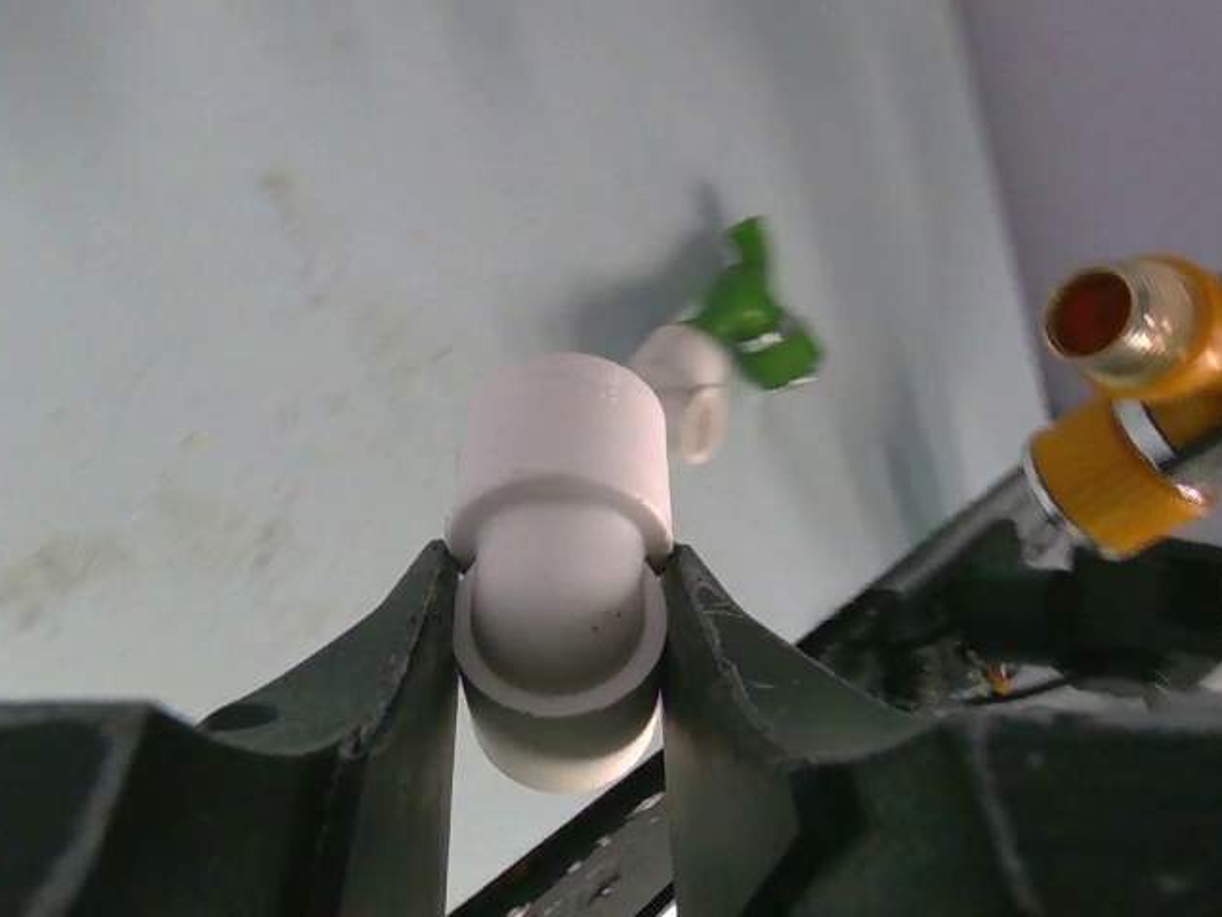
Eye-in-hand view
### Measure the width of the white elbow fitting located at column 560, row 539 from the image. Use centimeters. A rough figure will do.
Looks like 3 centimeters.

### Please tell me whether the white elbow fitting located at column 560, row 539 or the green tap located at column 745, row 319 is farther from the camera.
The green tap sits farther back.

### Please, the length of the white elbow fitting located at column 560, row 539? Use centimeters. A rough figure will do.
Best guess, 7 centimeters.

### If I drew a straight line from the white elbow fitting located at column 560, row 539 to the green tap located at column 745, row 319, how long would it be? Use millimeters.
Approximately 306 millimeters.

